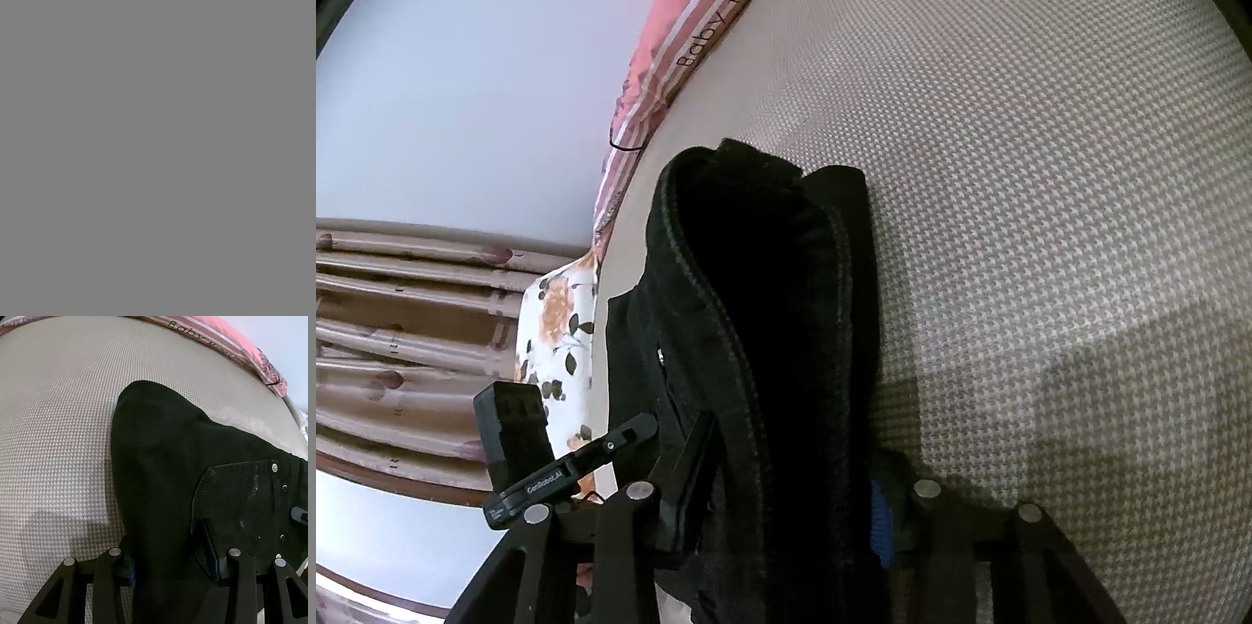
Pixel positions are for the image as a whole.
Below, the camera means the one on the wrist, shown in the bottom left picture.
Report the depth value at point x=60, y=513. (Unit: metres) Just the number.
0.108
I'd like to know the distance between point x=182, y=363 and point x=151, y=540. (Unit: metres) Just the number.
0.271
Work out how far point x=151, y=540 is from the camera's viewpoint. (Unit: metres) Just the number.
0.099
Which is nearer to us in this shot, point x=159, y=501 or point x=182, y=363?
point x=159, y=501
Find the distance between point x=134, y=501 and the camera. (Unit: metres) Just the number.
0.108
